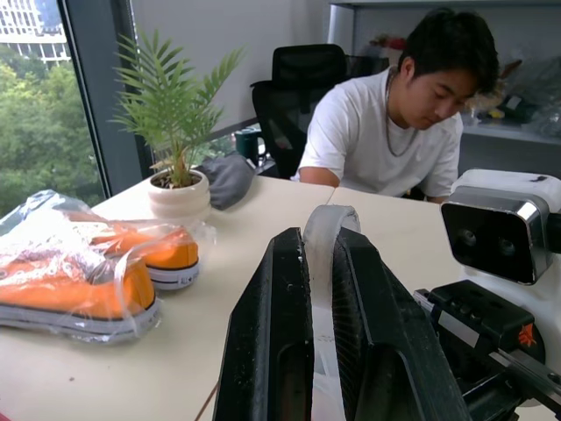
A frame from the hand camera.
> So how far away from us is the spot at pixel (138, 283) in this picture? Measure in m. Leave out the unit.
0.334
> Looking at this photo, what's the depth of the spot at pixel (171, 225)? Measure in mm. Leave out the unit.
387
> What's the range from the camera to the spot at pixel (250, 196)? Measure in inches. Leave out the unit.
25.3
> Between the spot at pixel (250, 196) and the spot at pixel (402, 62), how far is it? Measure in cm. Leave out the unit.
53.9
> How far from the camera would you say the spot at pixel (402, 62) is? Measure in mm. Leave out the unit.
851
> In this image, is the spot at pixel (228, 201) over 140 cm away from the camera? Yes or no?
No.
